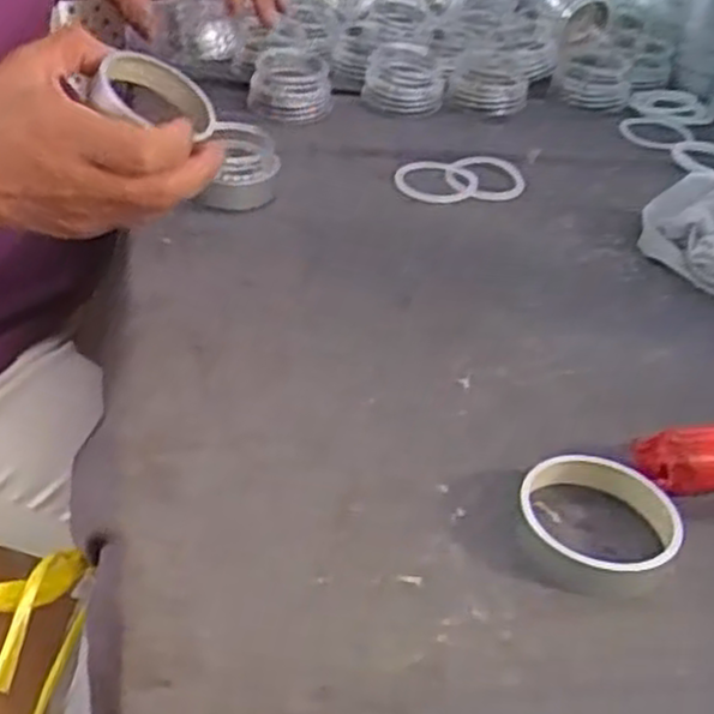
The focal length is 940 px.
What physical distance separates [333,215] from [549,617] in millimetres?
316

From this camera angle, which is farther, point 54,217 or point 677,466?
point 54,217

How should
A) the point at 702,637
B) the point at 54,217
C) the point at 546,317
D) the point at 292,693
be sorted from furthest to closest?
the point at 546,317 > the point at 54,217 > the point at 702,637 > the point at 292,693

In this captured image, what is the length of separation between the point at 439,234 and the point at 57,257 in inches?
9.50

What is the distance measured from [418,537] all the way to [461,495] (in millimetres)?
31

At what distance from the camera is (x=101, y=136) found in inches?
16.91

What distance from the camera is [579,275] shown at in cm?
55.8

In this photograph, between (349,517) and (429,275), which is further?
(429,275)

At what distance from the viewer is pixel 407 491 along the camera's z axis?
0.42 meters

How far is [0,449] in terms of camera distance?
2.043 feet

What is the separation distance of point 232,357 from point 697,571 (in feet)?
0.78

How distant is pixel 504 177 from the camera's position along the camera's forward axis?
0.64 m

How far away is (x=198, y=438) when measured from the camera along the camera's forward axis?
1.414ft

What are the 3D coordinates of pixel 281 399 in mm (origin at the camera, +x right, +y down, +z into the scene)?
(-37, 21, 463)

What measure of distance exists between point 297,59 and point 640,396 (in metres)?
0.37

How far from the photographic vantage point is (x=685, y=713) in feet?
1.13

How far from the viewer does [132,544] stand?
385 millimetres

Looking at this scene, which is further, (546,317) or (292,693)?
(546,317)

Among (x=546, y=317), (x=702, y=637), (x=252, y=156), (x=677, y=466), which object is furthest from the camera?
(x=252, y=156)

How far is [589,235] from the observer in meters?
0.59

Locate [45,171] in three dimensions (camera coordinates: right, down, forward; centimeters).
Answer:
(-14.7, -8.8, 43.5)

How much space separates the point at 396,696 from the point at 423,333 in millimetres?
224

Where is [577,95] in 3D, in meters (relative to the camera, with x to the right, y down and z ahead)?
(0.165, -0.197, 0.742)
